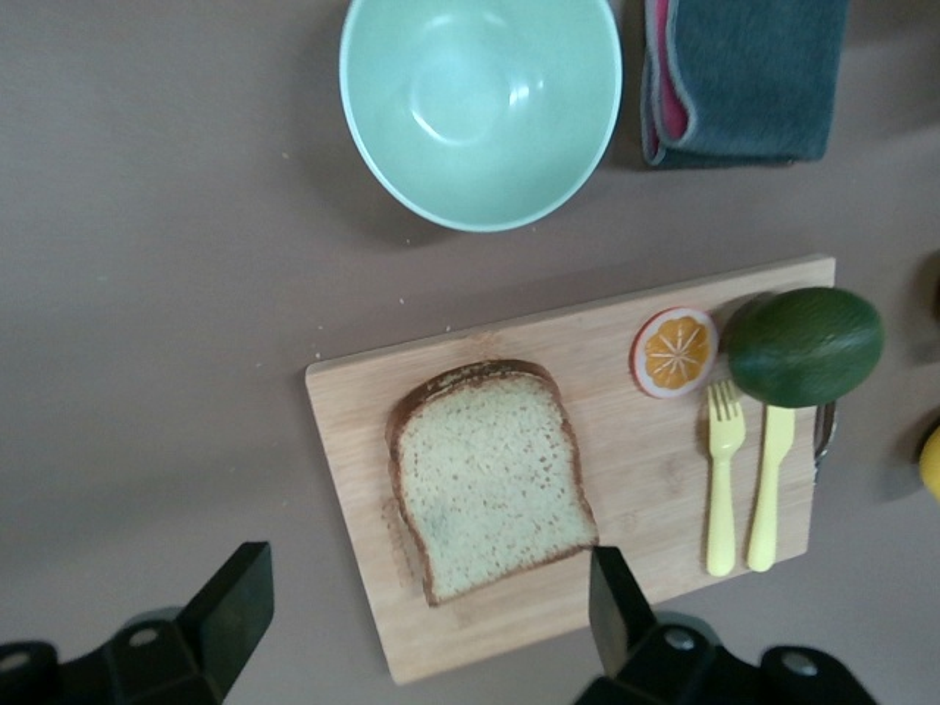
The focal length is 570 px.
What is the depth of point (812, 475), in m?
0.413
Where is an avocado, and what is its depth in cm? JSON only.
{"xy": [807, 344], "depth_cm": 30.1}
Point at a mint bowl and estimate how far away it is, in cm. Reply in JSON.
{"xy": [482, 102], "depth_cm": 27.6}
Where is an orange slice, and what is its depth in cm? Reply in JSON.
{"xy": [674, 354], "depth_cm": 34.4}
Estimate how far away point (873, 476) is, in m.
0.450
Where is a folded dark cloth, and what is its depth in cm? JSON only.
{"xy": [742, 75], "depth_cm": 29.3}
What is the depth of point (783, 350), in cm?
30.5
